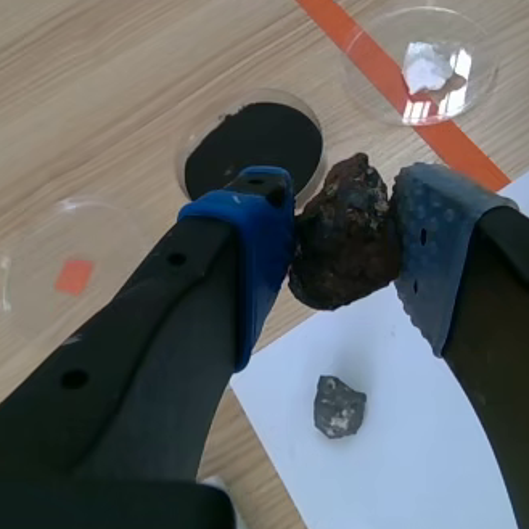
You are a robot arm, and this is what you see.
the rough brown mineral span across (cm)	2
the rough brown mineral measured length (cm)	3
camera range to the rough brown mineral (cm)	14
